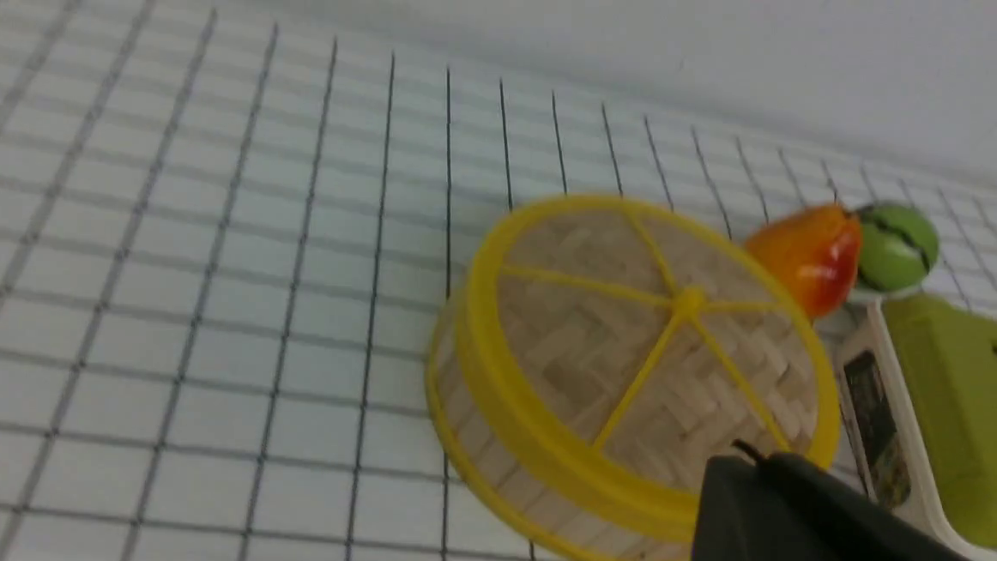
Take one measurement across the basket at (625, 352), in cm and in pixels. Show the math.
Real span ~ 21.7 cm
Edges: (463, 478), (767, 273)
Span in the image = sqrt((767 - 463)**2 + (478 - 273)**2) = 367 px
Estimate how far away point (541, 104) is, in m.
0.684
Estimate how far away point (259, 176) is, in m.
0.521
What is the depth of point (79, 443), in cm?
37.1
